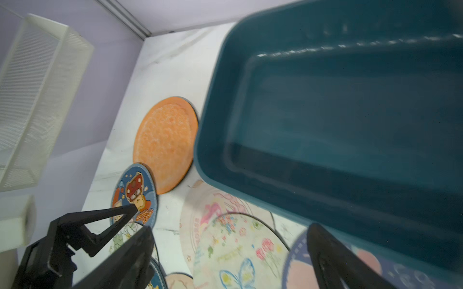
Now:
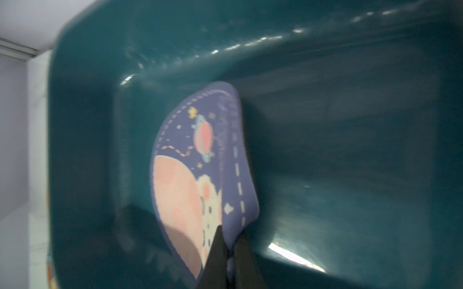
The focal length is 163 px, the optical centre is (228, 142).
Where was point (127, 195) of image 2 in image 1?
[235, 133]
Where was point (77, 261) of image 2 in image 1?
[208, 158]
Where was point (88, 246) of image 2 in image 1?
[211, 153]
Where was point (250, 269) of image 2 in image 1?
on the gripper
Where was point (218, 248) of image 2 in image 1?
on the gripper
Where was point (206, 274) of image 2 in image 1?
on the gripper
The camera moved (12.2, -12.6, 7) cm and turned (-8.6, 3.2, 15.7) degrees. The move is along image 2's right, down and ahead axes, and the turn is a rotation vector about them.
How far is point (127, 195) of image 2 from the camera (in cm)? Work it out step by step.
Same point in image 1: (235, 133)
Lens distortion: small
Without the rotation = (235, 133) rotated by (8.6, -3.2, -15.7) degrees = (220, 108)
Shift in x = 220 − 127 = 93 px
Pixels from centre = 220 − 228 = -8 px
Depth = (focal length × move right − pixels from centre × move ahead) / shift = (163 × 12.2 − (-8) × 7) / 93 = (1988.6 − (-56)) / 93 = 2044.6 / 93 = 22.0 cm
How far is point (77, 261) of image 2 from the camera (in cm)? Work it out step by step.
Same point in image 1: (208, 158)
Lens distortion: small, but non-square pixels can throw off triangulation
Estimated depth ≈ 17.5 cm
